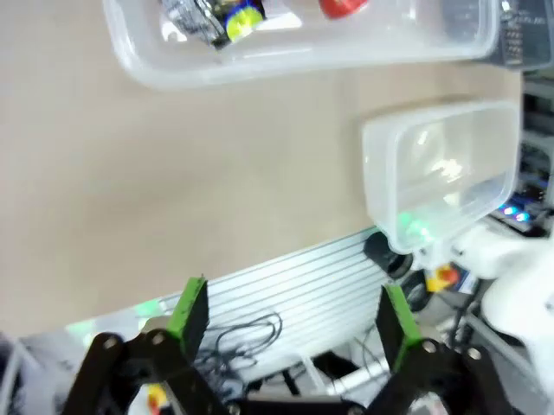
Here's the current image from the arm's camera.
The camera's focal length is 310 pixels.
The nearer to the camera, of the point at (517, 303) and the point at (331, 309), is the point at (517, 303).
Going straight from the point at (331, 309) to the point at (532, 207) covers 1.853 metres.
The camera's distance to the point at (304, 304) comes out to 0.757 metres.
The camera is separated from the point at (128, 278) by 0.422 metres.
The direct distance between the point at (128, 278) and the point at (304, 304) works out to 0.461 metres.
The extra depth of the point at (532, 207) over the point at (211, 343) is 0.959 metres.
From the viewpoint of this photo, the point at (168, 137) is 0.368 metres away.
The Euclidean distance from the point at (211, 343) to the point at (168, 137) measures 0.525 metres.
